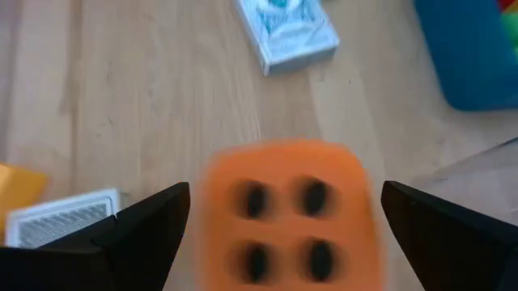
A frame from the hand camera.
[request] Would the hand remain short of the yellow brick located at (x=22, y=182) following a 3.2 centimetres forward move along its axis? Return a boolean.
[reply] true
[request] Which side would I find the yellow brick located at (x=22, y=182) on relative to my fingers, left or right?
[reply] left
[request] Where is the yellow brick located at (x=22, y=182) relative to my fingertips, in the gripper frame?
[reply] 15.9 centimetres left, then 2.2 centimetres down, then 4.7 centimetres forward
